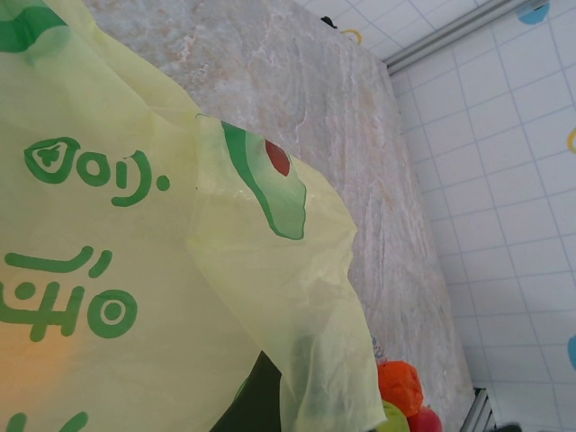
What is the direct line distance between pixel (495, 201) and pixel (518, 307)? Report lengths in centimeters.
About 20.9 centimeters, straight-line.
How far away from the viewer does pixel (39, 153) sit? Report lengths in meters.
About 0.167 meters from the camera.
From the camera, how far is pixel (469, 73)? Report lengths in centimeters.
About 71.0 centimeters from the camera.
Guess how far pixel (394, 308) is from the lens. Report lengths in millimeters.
510 millimeters, roughly.
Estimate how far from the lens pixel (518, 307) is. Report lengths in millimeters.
673 millimeters.
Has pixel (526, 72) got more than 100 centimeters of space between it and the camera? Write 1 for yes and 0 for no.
0
